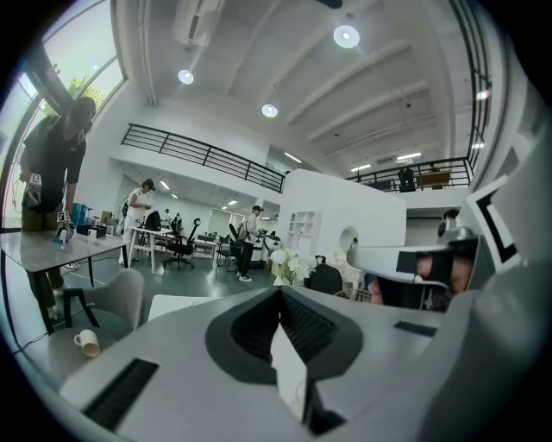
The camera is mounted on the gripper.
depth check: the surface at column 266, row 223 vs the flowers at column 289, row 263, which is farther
The surface at column 266, row 223

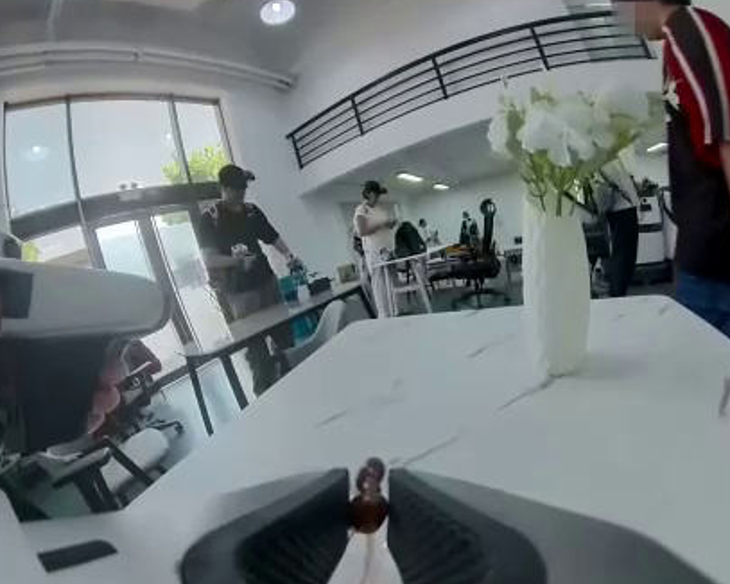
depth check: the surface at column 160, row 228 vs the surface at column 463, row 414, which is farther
The surface at column 160, row 228

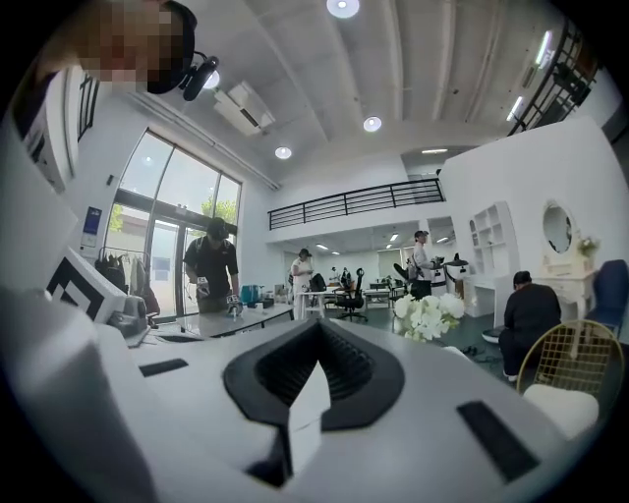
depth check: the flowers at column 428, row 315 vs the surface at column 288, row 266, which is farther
The surface at column 288, row 266

